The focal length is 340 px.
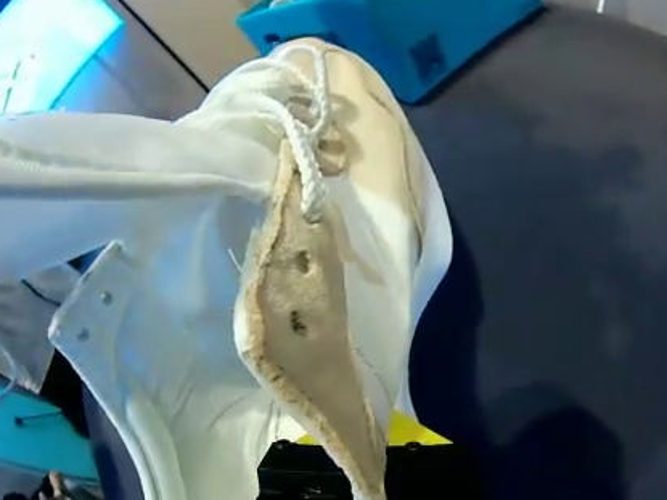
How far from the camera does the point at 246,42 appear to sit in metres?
1.73

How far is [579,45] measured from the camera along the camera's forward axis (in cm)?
26.4

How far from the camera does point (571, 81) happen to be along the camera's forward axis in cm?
24.6

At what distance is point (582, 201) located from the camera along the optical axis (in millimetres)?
191

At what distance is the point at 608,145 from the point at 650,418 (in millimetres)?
208

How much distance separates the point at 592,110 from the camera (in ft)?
0.72

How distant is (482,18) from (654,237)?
30.3 cm

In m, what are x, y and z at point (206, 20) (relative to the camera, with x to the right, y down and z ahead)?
(-0.742, -1.292, 1.481)

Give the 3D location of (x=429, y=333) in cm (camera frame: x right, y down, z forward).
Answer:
(6.2, 5.4, 20.7)

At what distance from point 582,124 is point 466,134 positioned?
0.11 m

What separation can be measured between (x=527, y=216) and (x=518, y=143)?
0.07 m

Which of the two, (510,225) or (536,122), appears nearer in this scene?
(510,225)

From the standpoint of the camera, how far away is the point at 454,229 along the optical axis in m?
0.24

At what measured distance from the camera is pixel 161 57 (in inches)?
54.60

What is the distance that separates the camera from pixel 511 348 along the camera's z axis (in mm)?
175

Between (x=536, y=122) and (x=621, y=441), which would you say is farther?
(x=536, y=122)

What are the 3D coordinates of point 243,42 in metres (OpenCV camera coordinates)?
(-0.570, -1.252, 1.718)

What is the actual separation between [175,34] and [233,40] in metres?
0.39

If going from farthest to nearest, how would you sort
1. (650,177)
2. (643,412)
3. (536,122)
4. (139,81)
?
(139,81) > (536,122) > (650,177) > (643,412)

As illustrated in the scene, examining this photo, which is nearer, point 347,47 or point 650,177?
point 650,177

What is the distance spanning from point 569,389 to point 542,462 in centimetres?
4.5

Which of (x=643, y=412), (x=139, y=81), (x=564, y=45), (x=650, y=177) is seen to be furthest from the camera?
(x=139, y=81)

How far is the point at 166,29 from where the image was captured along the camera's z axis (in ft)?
4.34
